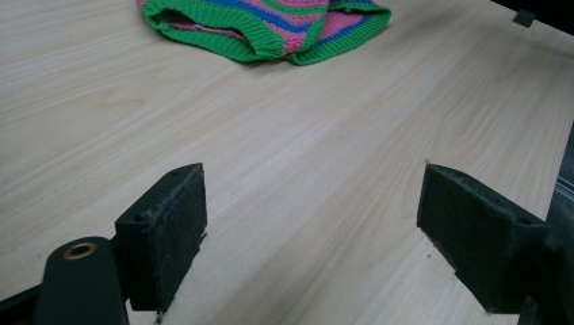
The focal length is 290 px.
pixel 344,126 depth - 20.6 cm
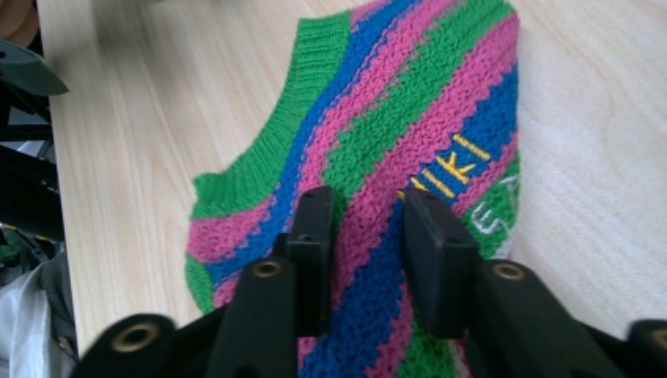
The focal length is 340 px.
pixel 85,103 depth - 23.4 cm
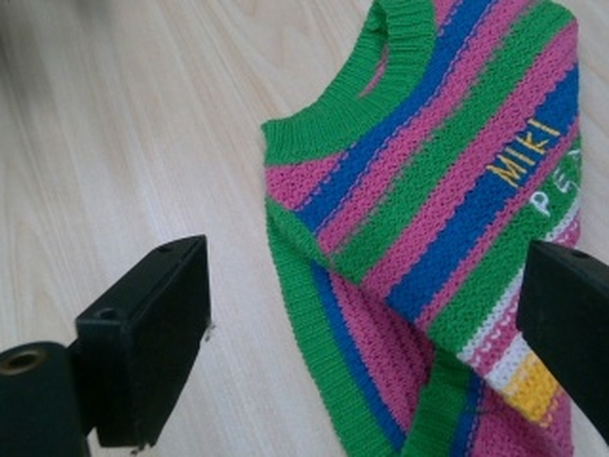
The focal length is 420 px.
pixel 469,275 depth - 15.6 cm
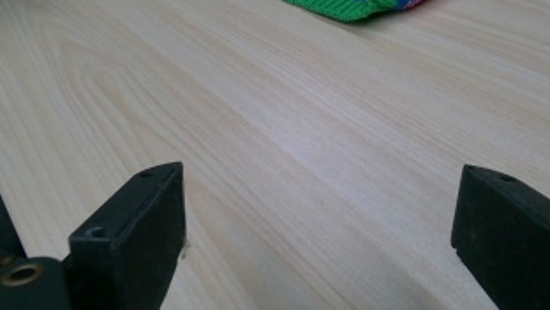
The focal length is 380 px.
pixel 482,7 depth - 19.4 cm
